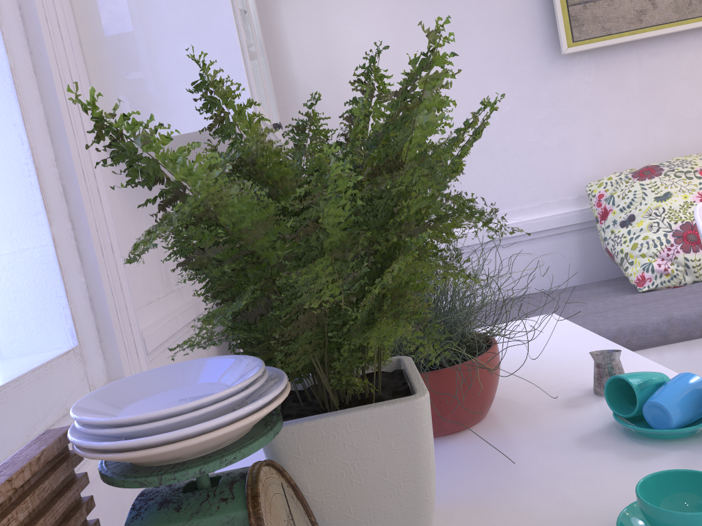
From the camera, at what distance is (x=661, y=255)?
2066 millimetres

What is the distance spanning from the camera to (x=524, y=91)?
2.47 m

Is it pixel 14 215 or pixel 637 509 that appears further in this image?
pixel 14 215

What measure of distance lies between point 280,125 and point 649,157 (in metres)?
1.57

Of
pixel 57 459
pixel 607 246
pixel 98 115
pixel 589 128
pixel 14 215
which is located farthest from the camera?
pixel 589 128

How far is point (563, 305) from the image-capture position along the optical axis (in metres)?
2.16

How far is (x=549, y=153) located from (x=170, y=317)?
165 centimetres

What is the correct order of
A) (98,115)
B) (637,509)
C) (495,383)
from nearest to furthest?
(98,115) < (637,509) < (495,383)

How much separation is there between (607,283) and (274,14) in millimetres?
1683

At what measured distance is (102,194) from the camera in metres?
1.42

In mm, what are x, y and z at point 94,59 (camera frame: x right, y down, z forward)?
(-637, -506, 1509)

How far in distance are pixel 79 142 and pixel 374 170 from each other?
112 cm

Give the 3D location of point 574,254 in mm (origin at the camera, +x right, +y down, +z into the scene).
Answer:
(933, -36, 2534)

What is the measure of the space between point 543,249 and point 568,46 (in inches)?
31.9

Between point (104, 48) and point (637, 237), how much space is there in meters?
1.80

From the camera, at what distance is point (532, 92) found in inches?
97.4

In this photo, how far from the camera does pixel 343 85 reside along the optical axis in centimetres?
245

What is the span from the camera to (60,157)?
132 cm

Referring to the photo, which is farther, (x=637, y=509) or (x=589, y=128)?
(x=589, y=128)

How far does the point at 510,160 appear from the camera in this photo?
249 centimetres

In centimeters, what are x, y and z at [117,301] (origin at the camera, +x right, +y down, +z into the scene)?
(-54, 9, 140)

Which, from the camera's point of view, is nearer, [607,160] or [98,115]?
[98,115]

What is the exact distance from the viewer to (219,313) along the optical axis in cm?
50
